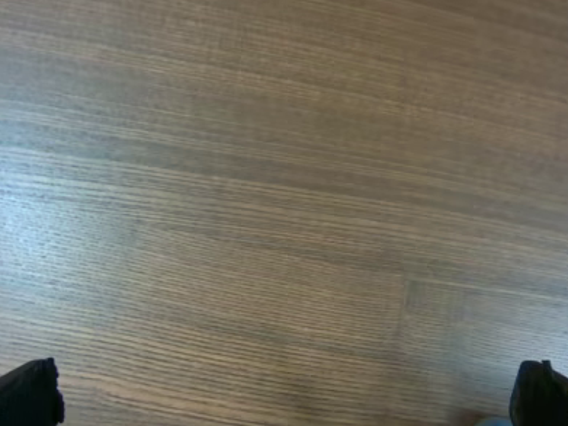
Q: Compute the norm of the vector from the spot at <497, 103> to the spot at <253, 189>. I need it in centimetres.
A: ~17.5 cm
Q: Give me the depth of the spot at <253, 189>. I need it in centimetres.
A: ~28.2 cm
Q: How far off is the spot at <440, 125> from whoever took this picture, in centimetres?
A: ~30.6 cm
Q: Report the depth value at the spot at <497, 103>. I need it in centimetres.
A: ~31.4 cm
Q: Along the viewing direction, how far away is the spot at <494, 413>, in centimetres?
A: ~28.3 cm
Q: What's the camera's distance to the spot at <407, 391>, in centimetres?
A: ~27.7 cm
